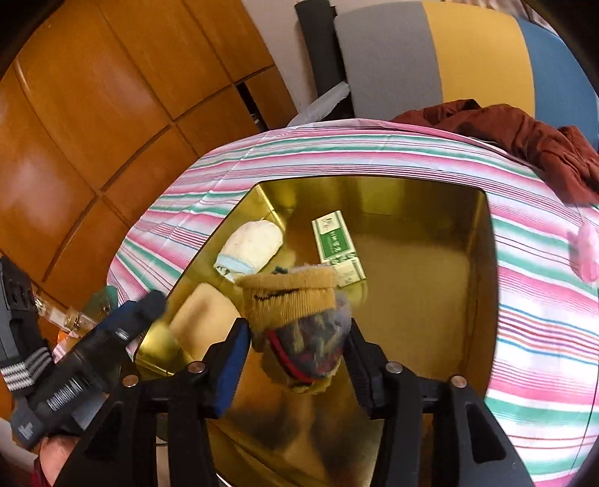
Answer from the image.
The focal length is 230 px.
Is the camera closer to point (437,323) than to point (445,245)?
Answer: Yes.
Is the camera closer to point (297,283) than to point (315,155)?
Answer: Yes.
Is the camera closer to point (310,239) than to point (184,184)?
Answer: Yes.
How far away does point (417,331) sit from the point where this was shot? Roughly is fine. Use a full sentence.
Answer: The depth of point (417,331) is 16 cm.
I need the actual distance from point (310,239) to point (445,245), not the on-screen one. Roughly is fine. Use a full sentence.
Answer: The Euclidean distance from point (310,239) to point (445,245) measures 15 cm.
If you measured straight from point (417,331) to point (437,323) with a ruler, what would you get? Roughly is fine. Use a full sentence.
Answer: The real-world distance between point (417,331) and point (437,323) is approximately 2 cm.
